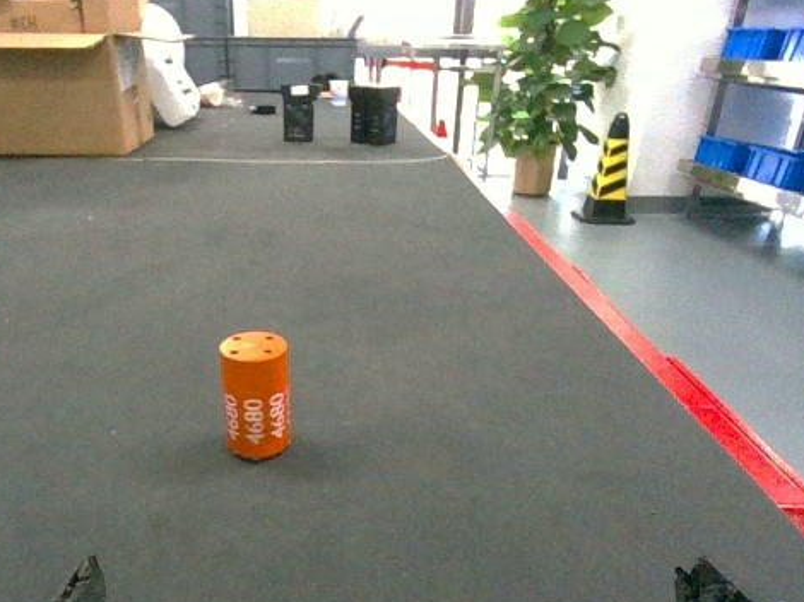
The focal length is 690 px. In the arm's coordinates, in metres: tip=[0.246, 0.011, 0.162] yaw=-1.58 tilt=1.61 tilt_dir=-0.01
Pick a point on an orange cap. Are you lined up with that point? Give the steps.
Orange cap: at (254, 356)
Going straight down, the gripper lands: below the image
Error right in the image ≈ -0.053 m
Error up in the image ≈ 0.316 m
Image right, in the arm's axes = (cos(yaw), sin(yaw)) = (cos(-1.58), sin(-1.58)) = (-0.009, -1.000)
Image up, in the arm's axes = (-sin(yaw), cos(yaw)) = (1.000, -0.009)
Move = error right × image right + error up × image up = -0.053 × (-0.009, -1.000) + 0.316 × (1.000, -0.009) = (0.316, 0.050) m
Target = tip + move = (0.246, 0.011) + (0.316, 0.050) = (0.562, 0.061) m
Length of the move = √(0.316² + 0.050²) = 0.320 m
Lined up (within 0.02 m)? 0.320 ≥ 0.02, so no
